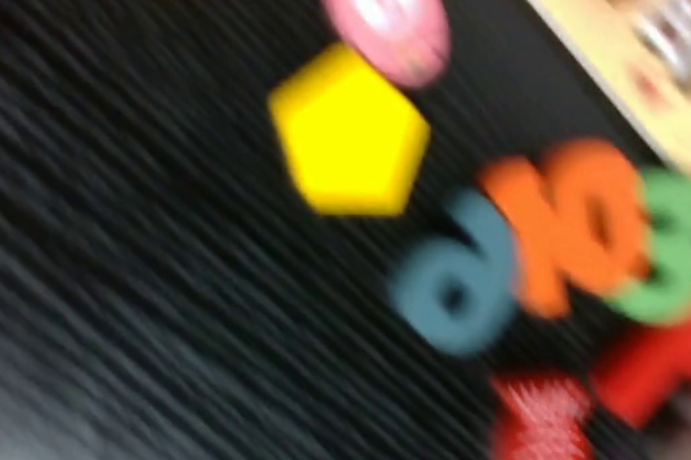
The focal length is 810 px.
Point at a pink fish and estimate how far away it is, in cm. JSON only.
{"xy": [388, 26], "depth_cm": 20.3}
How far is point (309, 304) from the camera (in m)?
0.219
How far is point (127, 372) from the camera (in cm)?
21.4
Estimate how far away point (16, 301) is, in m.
0.204
